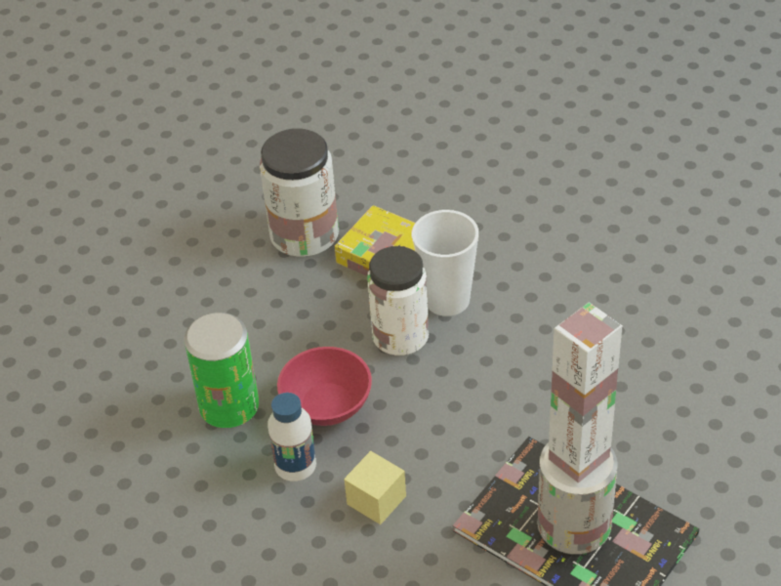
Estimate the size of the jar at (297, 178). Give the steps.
True span ≈ 15.3 cm
Opposite edges: (291, 129), (307, 255)
Apparent span = √((307 - 291)² + (255 - 129)²) = 127 px
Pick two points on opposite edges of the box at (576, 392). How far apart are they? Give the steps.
True span ≈ 5.8 cm
Opposite edges: (552, 391), (615, 394)
Apparent span = √((615 - 552)² + (394 - 391)²) = 63 px
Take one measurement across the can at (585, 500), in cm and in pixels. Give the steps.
True span ≈ 7.1 cm
Opposite edges: (539, 496), (613, 503)
Apparent span = √((613 - 539)² + (503 - 496)²) = 74 px
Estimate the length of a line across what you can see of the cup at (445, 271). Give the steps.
True span ≈ 12.3 cm
Opposite edges: (445, 210), (445, 315)
Apparent span = 315 - 210 = 105 px
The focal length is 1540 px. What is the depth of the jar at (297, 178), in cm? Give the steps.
Distance = focal length × true span / apparent span = 1540 × 15.3 / 127 = 185.5 cm
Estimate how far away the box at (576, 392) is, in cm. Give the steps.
Distance = focal length × true span / apparent span = 1540 × 5.8 / 63 = 141.8 cm
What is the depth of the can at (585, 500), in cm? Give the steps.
Distance = focal length × true span / apparent span = 1540 × 7.1 / 74 = 147.8 cm
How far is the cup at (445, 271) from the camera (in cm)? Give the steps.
Distance = focal length × true span / apparent span = 1540 × 12.3 / 105 = 180.4 cm
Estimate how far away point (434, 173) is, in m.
1.94
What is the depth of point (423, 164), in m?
1.95
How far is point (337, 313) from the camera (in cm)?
178.5
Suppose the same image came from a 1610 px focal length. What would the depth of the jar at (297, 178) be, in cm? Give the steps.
Distance = focal length × true span / apparent span = 1610 × 15.3 / 127 = 194.0 cm
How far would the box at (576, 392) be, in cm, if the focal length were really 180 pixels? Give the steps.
Distance = focal length × true span / apparent span = 180 × 5.8 / 63 = 16.6 cm
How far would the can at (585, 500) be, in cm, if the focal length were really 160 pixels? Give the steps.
Distance = focal length × true span / apparent span = 160 × 7.1 / 74 = 15.4 cm
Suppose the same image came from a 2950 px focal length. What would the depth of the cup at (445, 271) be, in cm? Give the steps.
Distance = focal length × true span / apparent span = 2950 × 12.3 / 105 = 345.6 cm
